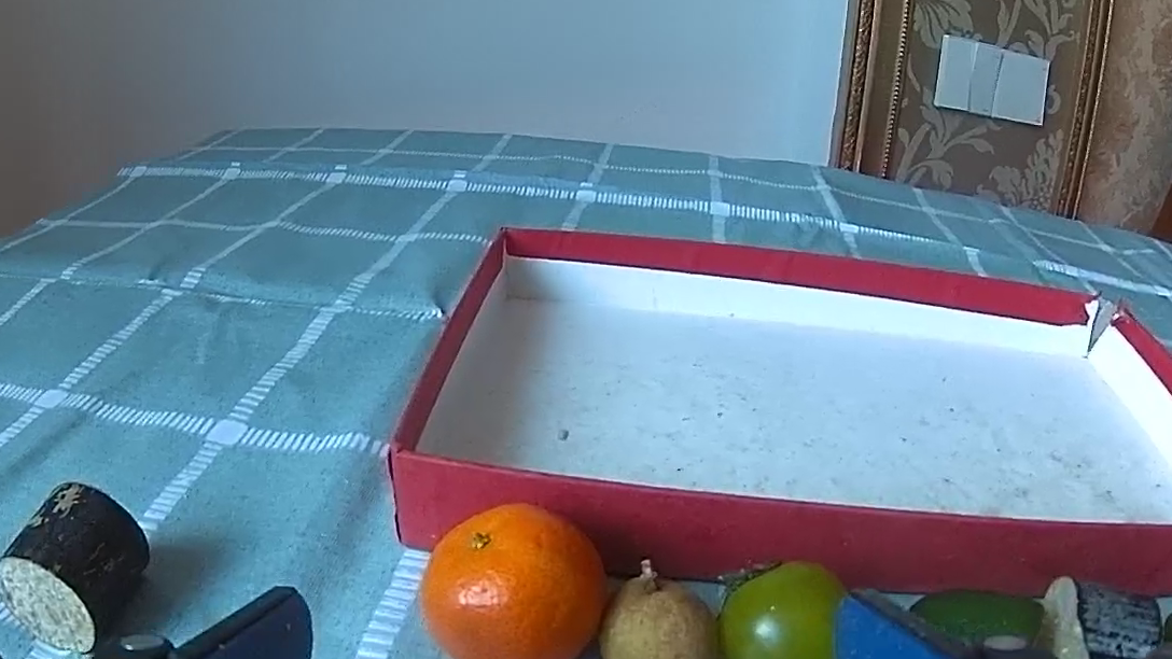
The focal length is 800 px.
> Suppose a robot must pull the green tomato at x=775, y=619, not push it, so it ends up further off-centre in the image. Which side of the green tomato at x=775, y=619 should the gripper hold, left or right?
right
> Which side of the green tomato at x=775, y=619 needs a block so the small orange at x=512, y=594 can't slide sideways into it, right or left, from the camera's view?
left
